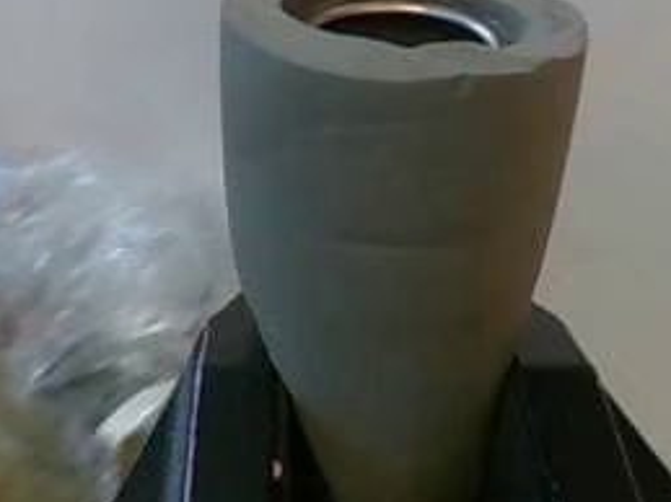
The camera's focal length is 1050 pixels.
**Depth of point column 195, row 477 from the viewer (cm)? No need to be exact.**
7

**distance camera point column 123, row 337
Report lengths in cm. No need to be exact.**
88

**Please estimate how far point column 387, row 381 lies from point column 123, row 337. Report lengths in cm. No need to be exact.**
82

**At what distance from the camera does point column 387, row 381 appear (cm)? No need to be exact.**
8

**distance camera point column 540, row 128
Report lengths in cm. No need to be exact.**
7

